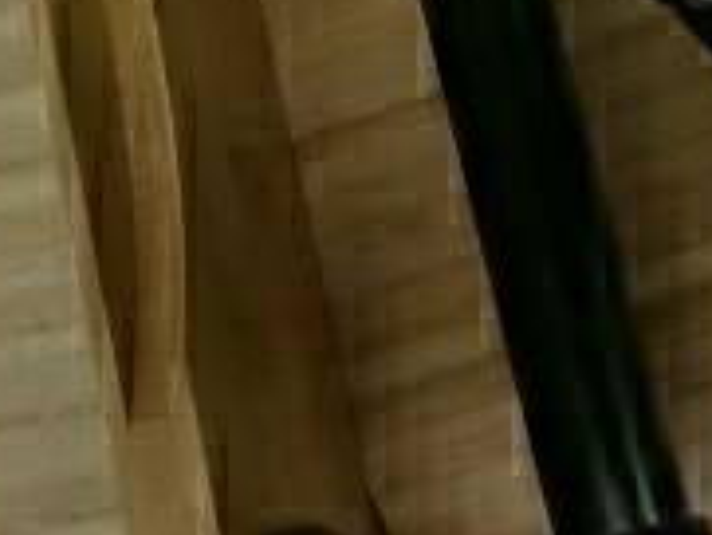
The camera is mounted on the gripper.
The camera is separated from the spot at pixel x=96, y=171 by 181 mm.
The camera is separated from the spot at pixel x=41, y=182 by 280 mm.
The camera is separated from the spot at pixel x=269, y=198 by 240 mm.
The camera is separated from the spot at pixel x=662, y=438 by 184 mm.
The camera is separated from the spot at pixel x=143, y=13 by 197 mm.
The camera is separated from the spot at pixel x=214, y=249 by 196 mm.
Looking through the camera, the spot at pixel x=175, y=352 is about 170 mm away.
